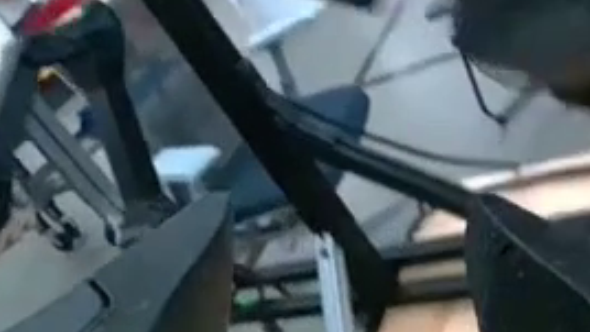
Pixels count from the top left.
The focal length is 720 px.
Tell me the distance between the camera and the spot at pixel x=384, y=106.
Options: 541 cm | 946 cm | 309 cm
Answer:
309 cm
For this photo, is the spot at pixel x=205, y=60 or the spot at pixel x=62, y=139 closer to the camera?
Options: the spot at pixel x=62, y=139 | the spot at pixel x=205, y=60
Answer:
the spot at pixel x=205, y=60
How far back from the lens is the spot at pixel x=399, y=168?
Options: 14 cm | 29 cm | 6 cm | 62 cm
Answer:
62 cm
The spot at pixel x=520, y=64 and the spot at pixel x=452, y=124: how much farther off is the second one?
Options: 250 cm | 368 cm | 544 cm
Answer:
250 cm
